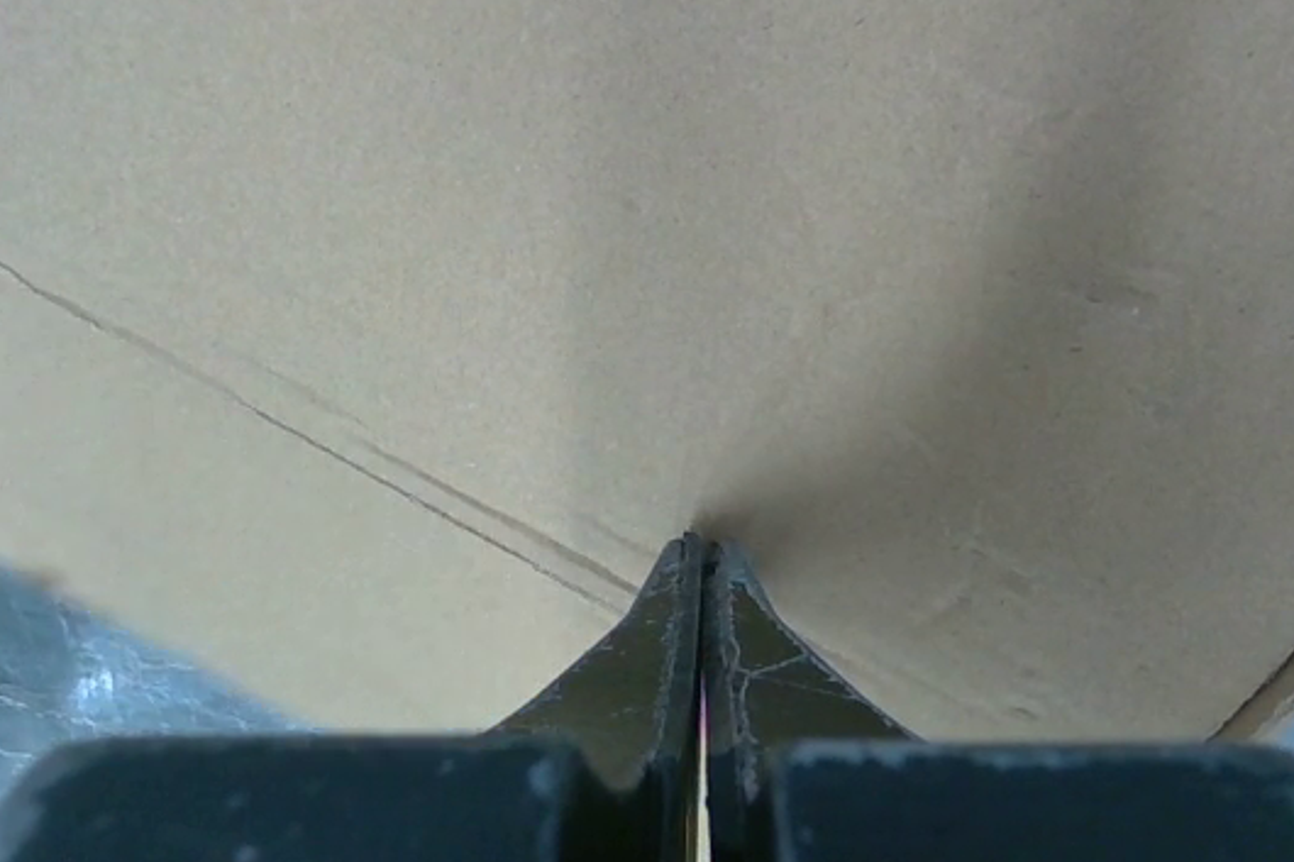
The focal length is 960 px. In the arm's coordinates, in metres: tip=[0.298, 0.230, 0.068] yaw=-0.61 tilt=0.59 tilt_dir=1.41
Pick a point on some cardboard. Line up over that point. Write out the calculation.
Cardboard: pixel (994, 245)
Going straight down, the gripper lands at: (712, 550)
Offset right in the image ≈ 0.038 m
Offset up in the image ≈ 0.050 m
Image right, in the arm's axes = (cos(yaw), sin(yaw)) = (cos(-0.61), sin(-0.61)) = (0.820, -0.573)
Image up, in the arm's axes = (-sin(yaw), cos(yaw)) = (0.573, 0.820)
Move = offset right · image right + offset up · image up = 0.038 · (0.820, -0.573) + 0.050 · (0.573, 0.820) = (0.060, 0.019) m
Goal = tip + move = (0.298, 0.230) + (0.060, 0.019) = (0.358, 0.249) m
Distance to move = √(0.060² + 0.019²) = 0.063 m
Lined up before moving (within 0.02 m)? 0.063 ≥ 0.02, so no
